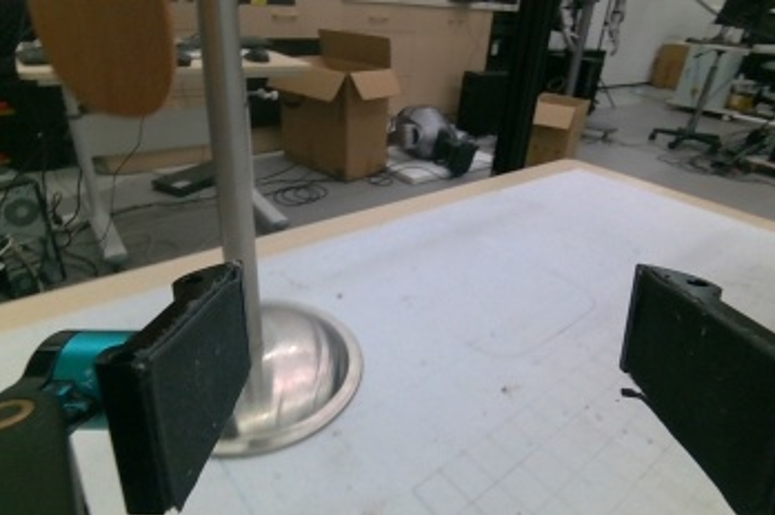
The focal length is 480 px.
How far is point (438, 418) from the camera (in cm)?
29.3
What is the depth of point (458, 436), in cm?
28.3
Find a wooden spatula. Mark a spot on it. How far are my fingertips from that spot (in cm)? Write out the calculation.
Where the fingertips would meet: pixel (429, 298), depth ≈ 11.4 cm
Wooden spatula: pixel (105, 38), depth ≈ 20.9 cm
Ahead = object depth − fingertip depth = 20.9 − 11.4 = 9.5 cm
Right of the fingertips ≈ -13.4 cm
Down from the fingertips ≈ -10.7 cm
Straight-line distance = √(ahead² + right² + down²) = √(9.5² + (-13.4)² + (-10.7)²) = 19.6 cm
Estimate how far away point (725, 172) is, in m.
3.029
